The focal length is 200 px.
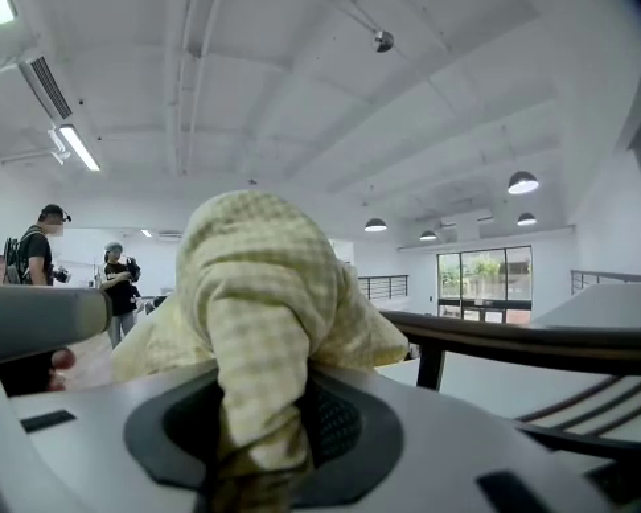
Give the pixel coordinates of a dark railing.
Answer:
[546,343]

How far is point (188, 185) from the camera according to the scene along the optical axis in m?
3.399

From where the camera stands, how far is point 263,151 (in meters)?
3.538

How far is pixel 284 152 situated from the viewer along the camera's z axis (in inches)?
146.26

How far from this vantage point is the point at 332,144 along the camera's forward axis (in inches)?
136.50

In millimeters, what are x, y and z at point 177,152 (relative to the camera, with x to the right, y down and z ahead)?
(-2301, -1819, 2599)

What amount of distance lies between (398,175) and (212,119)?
162.94 inches

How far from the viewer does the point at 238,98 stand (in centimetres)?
215.9

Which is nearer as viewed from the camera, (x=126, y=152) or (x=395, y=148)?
(x=126, y=152)

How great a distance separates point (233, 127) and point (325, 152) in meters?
1.815

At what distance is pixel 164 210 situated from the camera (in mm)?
3124

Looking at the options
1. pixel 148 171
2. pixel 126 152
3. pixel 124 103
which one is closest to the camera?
pixel 124 103

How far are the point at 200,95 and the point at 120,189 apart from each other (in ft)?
8.237

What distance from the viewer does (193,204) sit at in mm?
3506

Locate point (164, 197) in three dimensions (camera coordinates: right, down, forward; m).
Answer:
(-3.019, -1.230, 3.112)

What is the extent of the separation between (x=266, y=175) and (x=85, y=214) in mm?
3978

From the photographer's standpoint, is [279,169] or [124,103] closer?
[124,103]

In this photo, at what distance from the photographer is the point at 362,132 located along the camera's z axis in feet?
10.932
